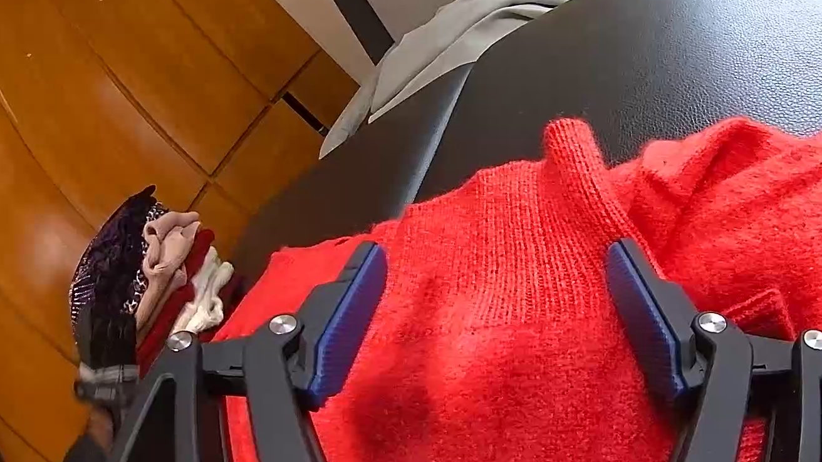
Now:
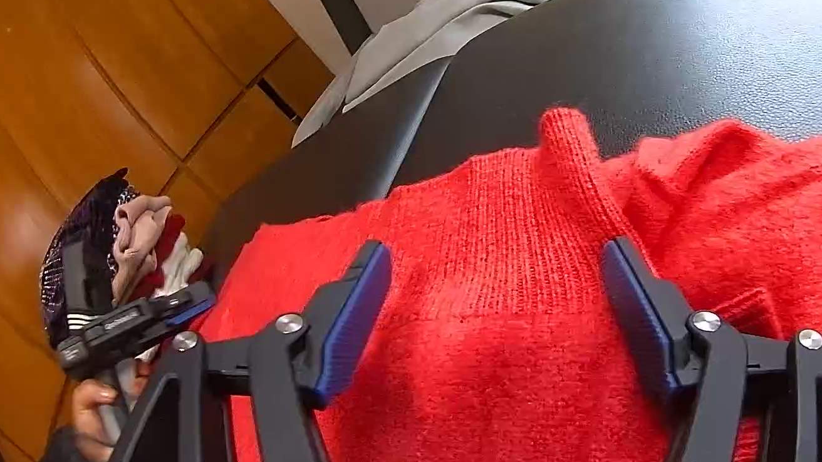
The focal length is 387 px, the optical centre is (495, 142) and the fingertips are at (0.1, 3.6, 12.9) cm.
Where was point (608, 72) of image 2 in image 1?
[627, 73]
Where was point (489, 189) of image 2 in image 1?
[497, 202]
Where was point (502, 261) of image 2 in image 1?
[511, 272]
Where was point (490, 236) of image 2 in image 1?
[499, 248]
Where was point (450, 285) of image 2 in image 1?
[462, 298]
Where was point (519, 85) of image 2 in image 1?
[541, 89]
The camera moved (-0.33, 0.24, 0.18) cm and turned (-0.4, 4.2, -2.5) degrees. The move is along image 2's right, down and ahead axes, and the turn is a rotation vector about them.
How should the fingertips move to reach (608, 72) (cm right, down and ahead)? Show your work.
Same point in image 1: (627, 73)
Lens distortion: small
Corrected for the turn = (627, 73) rotated by (0.4, -4.2, 2.5) degrees = (599, 77)
Parallax in x = 599 − 608 = -9 px, too small to triangulate
Depth ≈ 23.7 cm
Right of the camera ≈ 7.2 cm
Down from the camera ≈ -4.5 cm
Offset = (right, down, depth) − fingertips = (7.2, -4.5, 23.7) − (0.1, 3.6, 12.9) = (7.1, -8.1, 10.8) cm
Between the fingers? no
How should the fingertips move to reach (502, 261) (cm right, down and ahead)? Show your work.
Same point in image 1: (511, 272)
Lens distortion: too large to triangulate
Depth ≈ 12.7 cm
Right of the camera ≈ 0.2 cm
Down from the camera ≈ 4.1 cm
Offset = (right, down, depth) − fingertips = (0.2, 4.1, 12.7) − (0.1, 3.6, 12.9) = (0.1, 0.5, -0.2) cm
Between the fingers? yes
